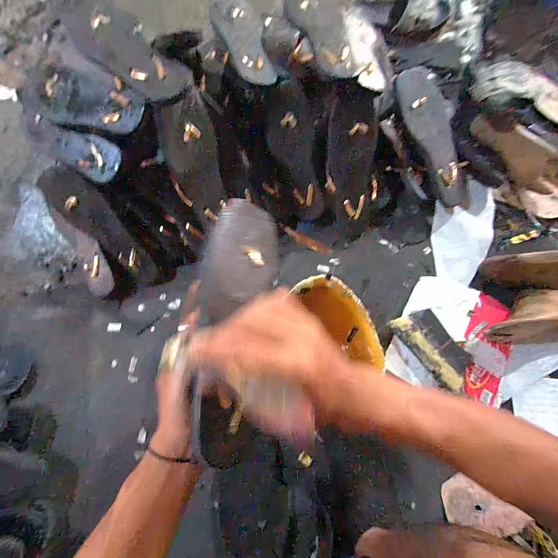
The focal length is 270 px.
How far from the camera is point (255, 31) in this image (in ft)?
1.584

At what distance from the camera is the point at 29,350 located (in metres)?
0.507

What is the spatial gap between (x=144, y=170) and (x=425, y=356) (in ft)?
1.882

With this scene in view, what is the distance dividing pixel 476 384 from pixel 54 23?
48.92 inches

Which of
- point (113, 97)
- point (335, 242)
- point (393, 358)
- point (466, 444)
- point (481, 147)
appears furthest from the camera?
point (481, 147)

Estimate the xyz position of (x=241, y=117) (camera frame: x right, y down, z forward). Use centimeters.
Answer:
(-6.4, -27.3, 45.7)

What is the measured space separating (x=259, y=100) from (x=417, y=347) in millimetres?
506

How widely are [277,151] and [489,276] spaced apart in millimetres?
491

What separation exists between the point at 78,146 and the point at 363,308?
0.525 meters

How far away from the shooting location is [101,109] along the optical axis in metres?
0.409

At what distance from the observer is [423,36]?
703mm

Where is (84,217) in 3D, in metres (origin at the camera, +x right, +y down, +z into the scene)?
(-0.345, -0.108, 0.477)

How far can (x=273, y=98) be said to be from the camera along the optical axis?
0.457 metres

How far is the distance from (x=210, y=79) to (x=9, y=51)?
66.0 centimetres

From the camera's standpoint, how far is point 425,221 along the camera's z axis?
0.564 m

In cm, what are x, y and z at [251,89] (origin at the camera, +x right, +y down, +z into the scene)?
(-4.5, -31.1, 44.2)

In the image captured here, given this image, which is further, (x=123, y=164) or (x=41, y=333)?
(x=41, y=333)

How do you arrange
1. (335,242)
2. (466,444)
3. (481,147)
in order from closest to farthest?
(466,444), (335,242), (481,147)

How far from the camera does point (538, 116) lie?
67.8cm

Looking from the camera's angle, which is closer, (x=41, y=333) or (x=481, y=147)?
(x=41, y=333)

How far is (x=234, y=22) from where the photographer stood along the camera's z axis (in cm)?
48.1

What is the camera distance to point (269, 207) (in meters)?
0.535

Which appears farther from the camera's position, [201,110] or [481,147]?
[481,147]
